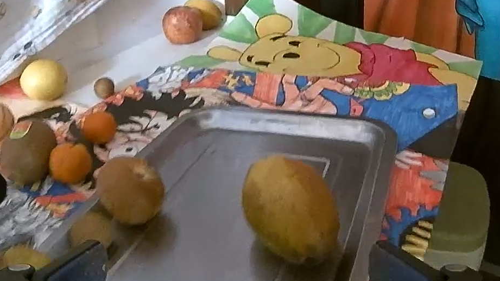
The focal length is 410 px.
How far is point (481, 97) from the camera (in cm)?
69.1
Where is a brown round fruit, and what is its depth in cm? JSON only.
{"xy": [131, 190], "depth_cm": 26.2}
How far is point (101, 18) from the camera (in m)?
0.567
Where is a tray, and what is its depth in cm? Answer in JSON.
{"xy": [374, 141], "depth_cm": 32.0}
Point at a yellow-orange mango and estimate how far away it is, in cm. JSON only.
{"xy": [290, 209], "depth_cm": 21.6}
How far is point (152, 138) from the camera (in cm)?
38.6
